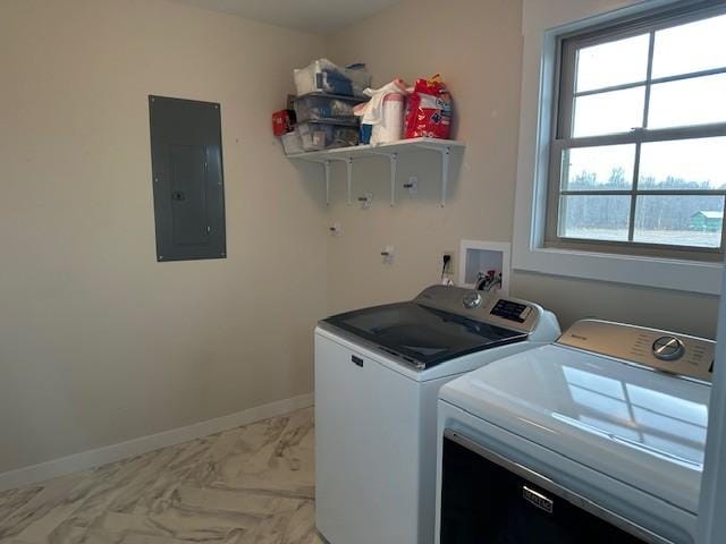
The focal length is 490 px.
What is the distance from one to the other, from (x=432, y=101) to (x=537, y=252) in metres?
0.77

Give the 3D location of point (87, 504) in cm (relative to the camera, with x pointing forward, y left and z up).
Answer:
(223, 126, -107)

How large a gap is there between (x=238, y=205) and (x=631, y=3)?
2050 millimetres

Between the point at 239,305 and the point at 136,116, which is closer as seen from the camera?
the point at 136,116

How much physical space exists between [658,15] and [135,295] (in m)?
2.54

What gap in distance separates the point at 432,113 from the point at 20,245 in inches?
76.8

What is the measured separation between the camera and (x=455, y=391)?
1.28 meters

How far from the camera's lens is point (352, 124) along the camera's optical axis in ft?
8.47

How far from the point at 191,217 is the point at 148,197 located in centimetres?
24

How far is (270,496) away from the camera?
2.29m

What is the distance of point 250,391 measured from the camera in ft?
9.86

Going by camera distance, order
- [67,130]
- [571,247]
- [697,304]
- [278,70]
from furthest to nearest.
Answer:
1. [278,70]
2. [67,130]
3. [571,247]
4. [697,304]

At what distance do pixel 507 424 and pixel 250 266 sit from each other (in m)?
2.07

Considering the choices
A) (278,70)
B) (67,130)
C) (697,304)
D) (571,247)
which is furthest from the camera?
(278,70)

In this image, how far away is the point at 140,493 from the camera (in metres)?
2.32

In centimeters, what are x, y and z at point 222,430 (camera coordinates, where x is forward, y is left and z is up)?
(292, 84, -95)

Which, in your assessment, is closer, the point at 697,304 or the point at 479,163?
the point at 697,304

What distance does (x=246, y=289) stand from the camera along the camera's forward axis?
114 inches

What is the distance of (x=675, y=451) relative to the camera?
3.00 ft

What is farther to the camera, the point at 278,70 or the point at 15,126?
the point at 278,70

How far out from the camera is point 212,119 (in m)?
2.64

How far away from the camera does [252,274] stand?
291 cm

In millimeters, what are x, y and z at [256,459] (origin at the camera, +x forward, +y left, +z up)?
(2596, 565, -1000)
